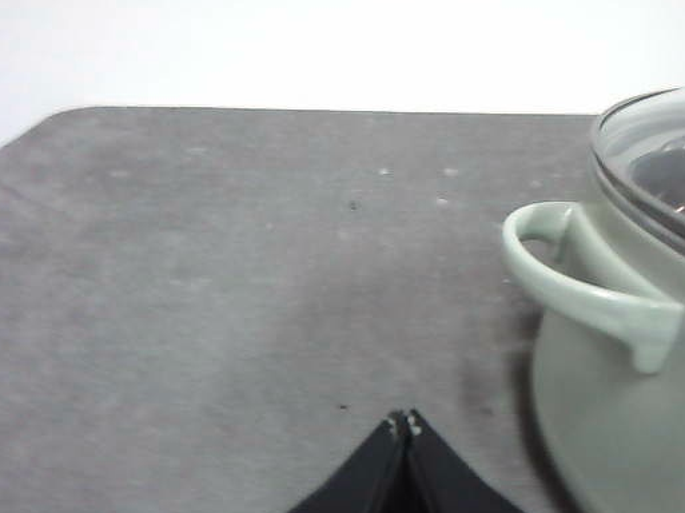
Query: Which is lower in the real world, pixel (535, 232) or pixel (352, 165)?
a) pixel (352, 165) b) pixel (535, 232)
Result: a
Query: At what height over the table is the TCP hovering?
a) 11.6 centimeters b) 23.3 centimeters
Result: a
